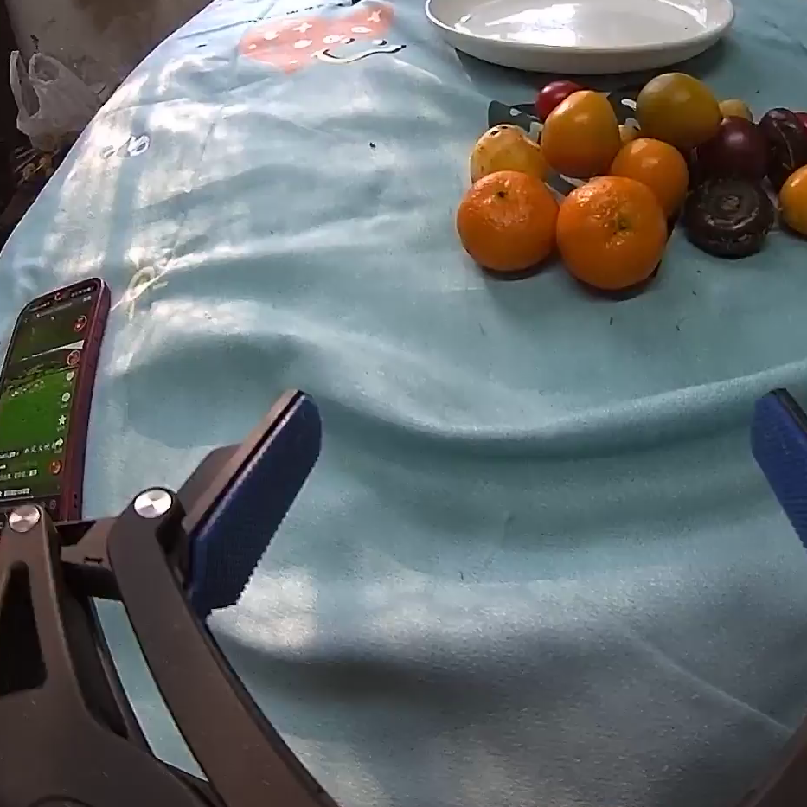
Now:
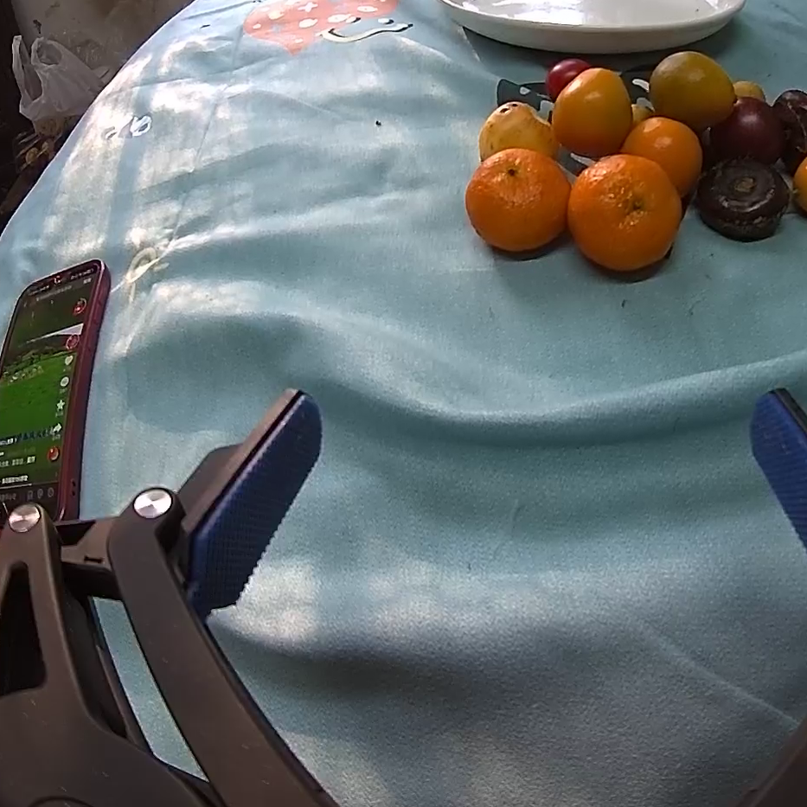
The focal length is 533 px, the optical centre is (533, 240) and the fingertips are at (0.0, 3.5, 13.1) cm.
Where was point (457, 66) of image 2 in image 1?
[449, 87]
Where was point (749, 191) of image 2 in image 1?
[735, 209]
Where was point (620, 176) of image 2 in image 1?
[607, 197]
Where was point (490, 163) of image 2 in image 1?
[481, 185]
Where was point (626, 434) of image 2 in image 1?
[613, 447]
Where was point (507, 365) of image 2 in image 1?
[497, 381]
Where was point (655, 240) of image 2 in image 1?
[641, 259]
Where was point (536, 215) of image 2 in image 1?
[525, 236]
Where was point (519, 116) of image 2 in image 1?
[509, 138]
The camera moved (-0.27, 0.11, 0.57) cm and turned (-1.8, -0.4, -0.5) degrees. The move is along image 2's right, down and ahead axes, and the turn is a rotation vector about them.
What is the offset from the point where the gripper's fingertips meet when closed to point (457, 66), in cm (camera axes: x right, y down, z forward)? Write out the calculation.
Match in image 1: (449, 87)
Lens distortion: small
With the camera's turn undone = (449, 87) rotated by (1.8, 0.4, 0.5) degrees = (453, 68)
Disparity in x = 453 − 457 = -4 px, too small to triangulate
Estimated depth ≈ 33.5 cm
Right of the camera ≈ -5.1 cm
Down from the camera ≈ -11.5 cm
Offset = (right, down, depth) − fingertips = (-5.1, -11.5, 33.5) − (0.0, 3.5, 13.1) = (-5.1, -15.0, 20.4) cm
Between the fingers? no
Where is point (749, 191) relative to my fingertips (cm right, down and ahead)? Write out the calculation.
Match in image 1: (735, 209)
Lens distortion: small
With the camera's turn undone = (735, 209) rotated by (1.8, 0.4, 0.5) degrees = (740, 194)
Disparity in x = 740 − 749 = -9 px, too small to triangulate
Estimated depth ≈ 22.1 cm
Right of the camera ≈ 9.5 cm
Down from the camera ≈ -2.2 cm
Offset = (right, down, depth) − fingertips = (9.5, -2.2, 22.1) − (0.0, 3.5, 13.1) = (9.5, -5.7, 9.0) cm
Between the fingers? no
